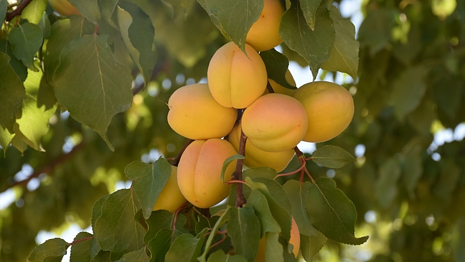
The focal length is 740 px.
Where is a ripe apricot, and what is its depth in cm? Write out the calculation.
Pixel: (205, 172)
Edges: (197, 206), (213, 138)
Size in pixels = √((213 − 197)² + (206 − 138)²) = 70 px
Physical size ≈ 4.6 cm
Depth = focal length × physical size ÷ size in pixels = 740 × 4.6 ÷ 70 = 48.6 cm
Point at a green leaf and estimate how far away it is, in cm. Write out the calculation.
Pixel: (95, 81)
Edges: (79, 39), (112, 149)
Size in pixels = √((112 − 79)² + (149 − 39)²) = 115 px
Physical size ≈ 8.6 cm
Depth = focal length × physical size ÷ size in pixels = 740 × 8.6 ÷ 115 = 55.3 cm
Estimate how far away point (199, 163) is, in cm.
48.9
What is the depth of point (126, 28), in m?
0.568
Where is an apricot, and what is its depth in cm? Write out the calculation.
Pixel: (199, 113)
Edges: (169, 100), (232, 127)
Size in pixels = √((232 − 169)² + (127 − 100)²) = 69 px
Physical size ≈ 4.7 cm
Depth = focal length × physical size ÷ size in pixels = 740 × 4.7 ÷ 69 = 50.4 cm
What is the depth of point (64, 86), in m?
0.551
